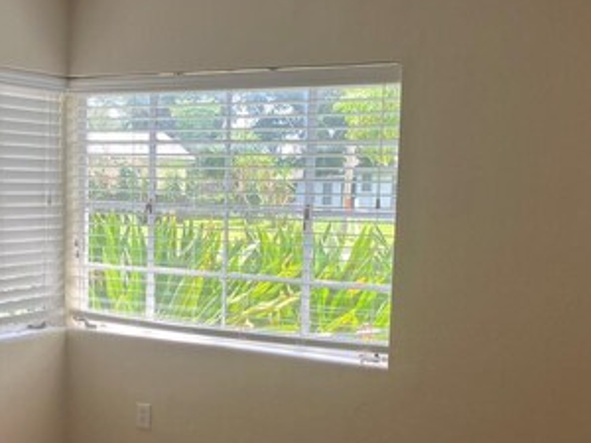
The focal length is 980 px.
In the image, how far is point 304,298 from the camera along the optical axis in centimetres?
428

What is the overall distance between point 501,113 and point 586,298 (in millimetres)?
758

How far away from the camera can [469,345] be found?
3897 mm

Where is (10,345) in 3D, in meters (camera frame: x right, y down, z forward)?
(-1.32, 0.58, 4.41)

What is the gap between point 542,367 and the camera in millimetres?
3777

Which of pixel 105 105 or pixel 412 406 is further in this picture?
pixel 105 105

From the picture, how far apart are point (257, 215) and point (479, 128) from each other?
1055 mm

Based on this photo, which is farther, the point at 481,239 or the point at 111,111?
the point at 111,111

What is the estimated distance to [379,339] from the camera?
4.12 metres

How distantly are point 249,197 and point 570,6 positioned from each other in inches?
59.6

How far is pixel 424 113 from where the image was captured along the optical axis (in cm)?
396

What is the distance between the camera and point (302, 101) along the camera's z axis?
426 centimetres

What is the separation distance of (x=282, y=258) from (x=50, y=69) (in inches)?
57.1

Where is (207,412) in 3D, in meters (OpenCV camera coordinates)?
(-0.40, 0.88, 4.43)

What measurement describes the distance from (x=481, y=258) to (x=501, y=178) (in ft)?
1.03

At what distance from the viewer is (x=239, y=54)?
14.1ft

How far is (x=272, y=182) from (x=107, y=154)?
3.03ft

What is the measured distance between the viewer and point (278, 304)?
434 centimetres

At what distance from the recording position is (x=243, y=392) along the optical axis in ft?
14.3

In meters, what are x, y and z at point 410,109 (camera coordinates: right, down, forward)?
(0.45, -0.44, 3.99)

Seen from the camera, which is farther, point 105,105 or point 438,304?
point 105,105
